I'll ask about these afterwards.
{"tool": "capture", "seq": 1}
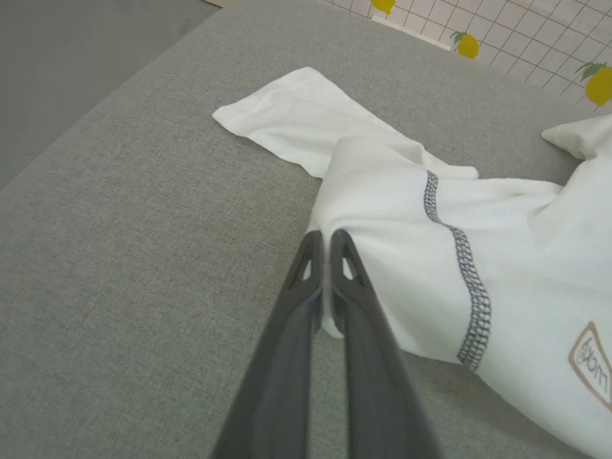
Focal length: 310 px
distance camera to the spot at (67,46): 0.836 metres.
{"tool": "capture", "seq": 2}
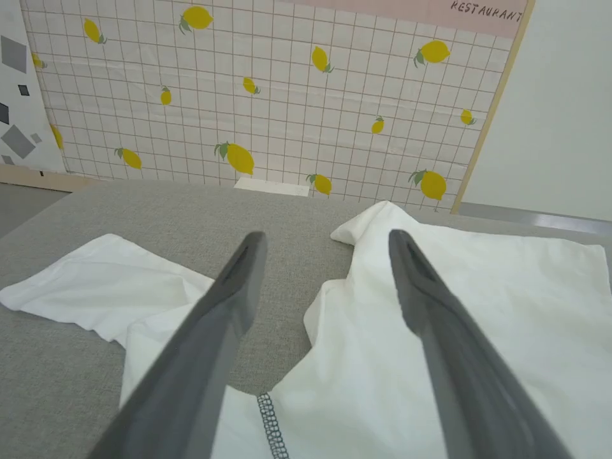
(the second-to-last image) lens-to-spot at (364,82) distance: 0.303 metres.
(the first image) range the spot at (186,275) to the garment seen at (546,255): 0.231 metres.
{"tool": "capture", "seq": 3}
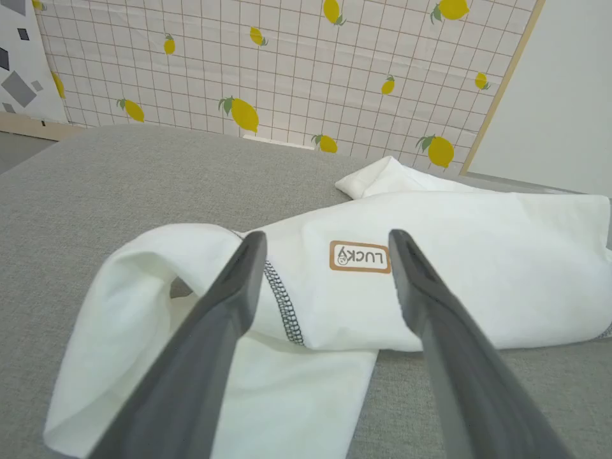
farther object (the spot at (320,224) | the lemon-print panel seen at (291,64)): The lemon-print panel seen at (291,64).
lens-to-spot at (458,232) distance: 0.242 metres.
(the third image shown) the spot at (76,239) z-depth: 0.248 metres.
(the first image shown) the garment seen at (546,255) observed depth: 0.199 metres.
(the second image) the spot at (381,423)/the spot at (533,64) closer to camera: The spot at (381,423).
